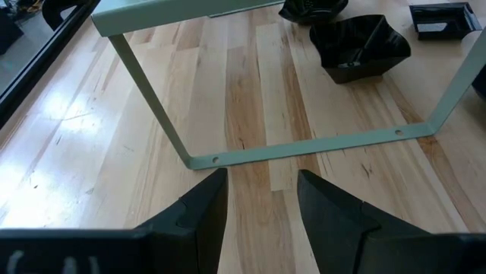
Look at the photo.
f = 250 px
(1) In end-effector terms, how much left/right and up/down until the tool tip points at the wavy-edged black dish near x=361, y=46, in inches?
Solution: Right: 5.2 inches / up: 2.3 inches.
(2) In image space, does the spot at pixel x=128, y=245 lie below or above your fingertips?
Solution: Below.
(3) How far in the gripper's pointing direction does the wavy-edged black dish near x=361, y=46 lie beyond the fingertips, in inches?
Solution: Approximately 8.8 inches.
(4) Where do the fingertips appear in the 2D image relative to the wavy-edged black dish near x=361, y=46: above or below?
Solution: Below.
